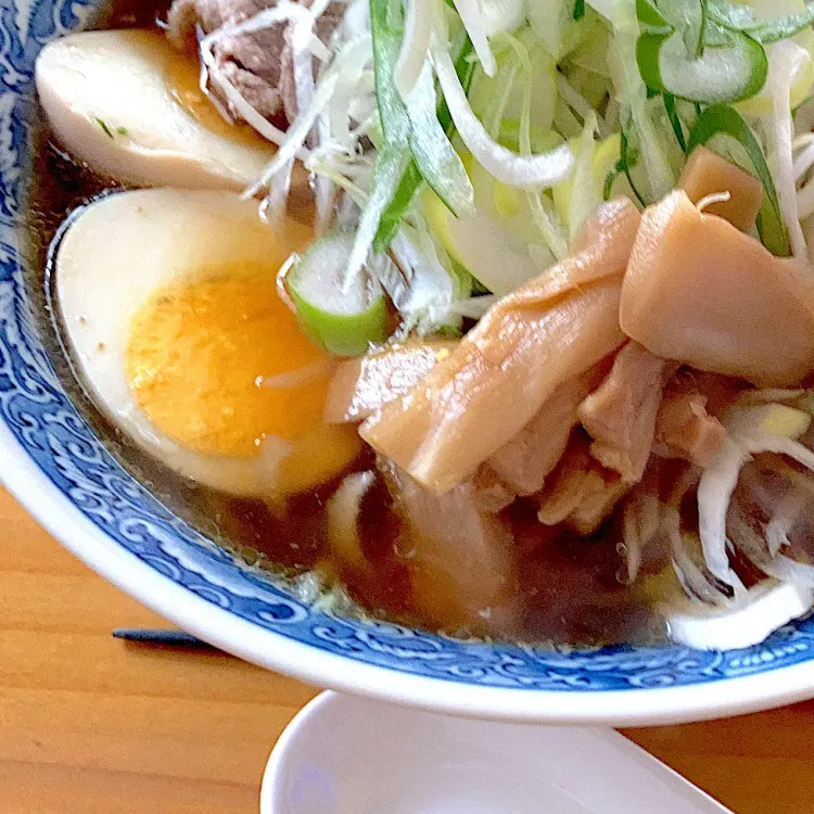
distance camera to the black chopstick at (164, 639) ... 0.245 m.
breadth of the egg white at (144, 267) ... 0.041 m.
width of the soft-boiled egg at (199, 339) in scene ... 0.040 m.
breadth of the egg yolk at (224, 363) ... 0.032 m.
